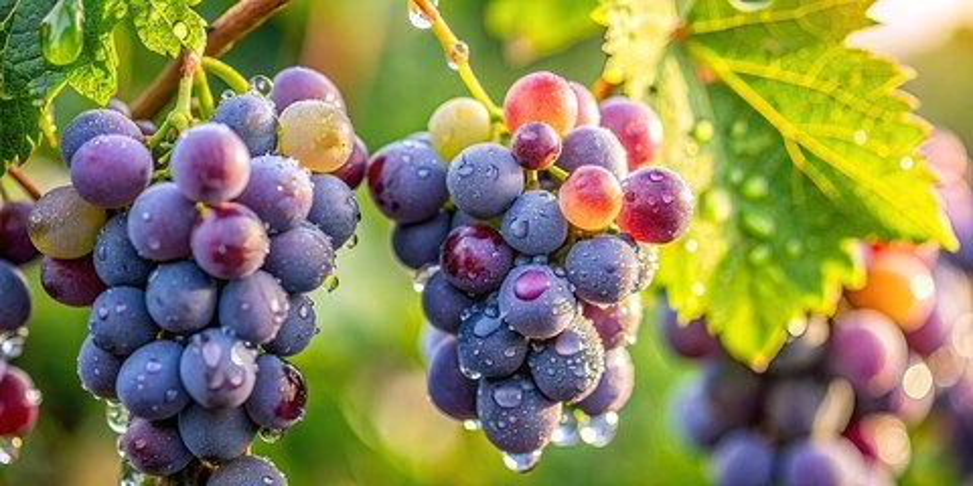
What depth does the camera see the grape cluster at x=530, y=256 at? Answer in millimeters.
Close to 424 mm.
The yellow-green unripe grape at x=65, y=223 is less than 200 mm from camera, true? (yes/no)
No.
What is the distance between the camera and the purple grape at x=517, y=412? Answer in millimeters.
I'd say 425 mm.
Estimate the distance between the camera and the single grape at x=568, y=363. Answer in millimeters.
422 mm, roughly.
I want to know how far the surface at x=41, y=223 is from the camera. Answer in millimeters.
That's 414 mm.
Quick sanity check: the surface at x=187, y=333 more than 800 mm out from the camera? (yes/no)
No.
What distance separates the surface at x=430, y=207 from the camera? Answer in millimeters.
448 mm from the camera.
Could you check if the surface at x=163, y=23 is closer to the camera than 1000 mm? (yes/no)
Yes.
